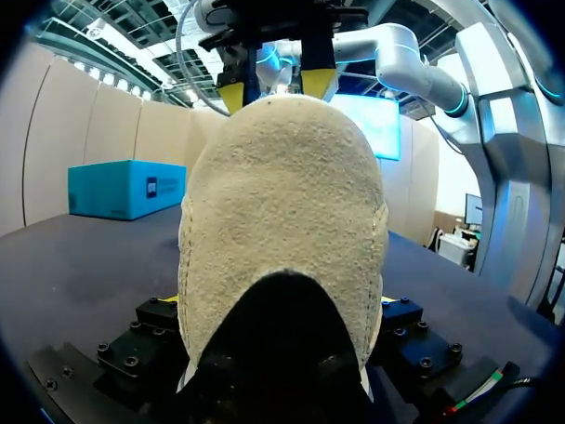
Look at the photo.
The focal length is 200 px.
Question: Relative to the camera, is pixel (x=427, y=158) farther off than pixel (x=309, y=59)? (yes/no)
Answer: yes

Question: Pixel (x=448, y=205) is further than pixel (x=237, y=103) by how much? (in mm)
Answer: 2063 mm

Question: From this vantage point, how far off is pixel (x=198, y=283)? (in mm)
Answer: 58 mm

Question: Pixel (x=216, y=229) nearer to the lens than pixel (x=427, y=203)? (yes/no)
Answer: yes

